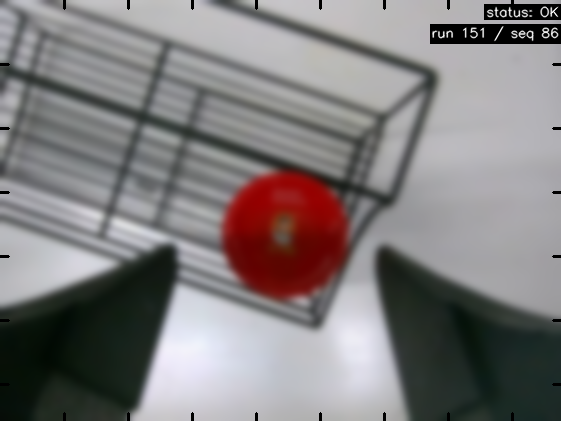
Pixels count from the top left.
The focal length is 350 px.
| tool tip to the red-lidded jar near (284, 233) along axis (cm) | 2.3 |
